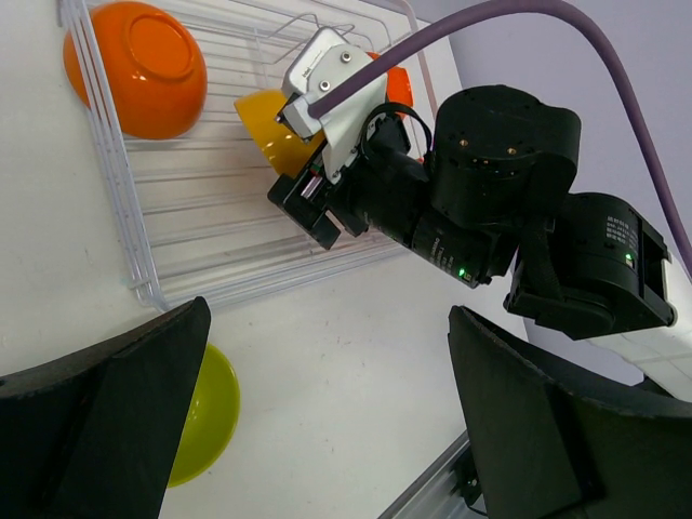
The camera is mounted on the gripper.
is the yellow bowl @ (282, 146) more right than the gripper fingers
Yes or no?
No.
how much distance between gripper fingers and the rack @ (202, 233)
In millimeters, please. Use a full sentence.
The straight-line distance between the gripper tips and the rack @ (202, 233) is 302 millimeters.
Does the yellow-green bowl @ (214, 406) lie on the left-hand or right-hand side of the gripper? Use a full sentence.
Aligning the TCP with the yellow-green bowl @ (214, 406) requires a shift to the left.
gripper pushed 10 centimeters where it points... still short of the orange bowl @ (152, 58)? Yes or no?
Yes.
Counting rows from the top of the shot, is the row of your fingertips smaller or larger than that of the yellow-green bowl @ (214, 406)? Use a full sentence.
The row number is smaller for the fingertips.
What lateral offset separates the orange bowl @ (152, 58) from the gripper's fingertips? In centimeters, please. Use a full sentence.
Measured sideways from the fingers, the position of the orange bowl @ (152, 58) is 14.8 centimeters left.
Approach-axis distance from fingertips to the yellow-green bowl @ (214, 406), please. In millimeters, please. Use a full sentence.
Looking down the gripper's axis, the fingertips are behind the yellow-green bowl @ (214, 406) by 55 millimeters.
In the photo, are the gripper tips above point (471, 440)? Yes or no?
Yes.
